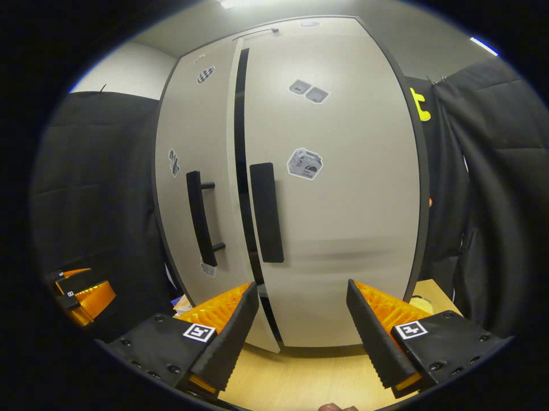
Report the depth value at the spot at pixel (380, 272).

22.5 cm

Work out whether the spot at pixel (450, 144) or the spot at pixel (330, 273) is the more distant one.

The spot at pixel (450, 144)

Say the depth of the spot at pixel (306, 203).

23.1 cm

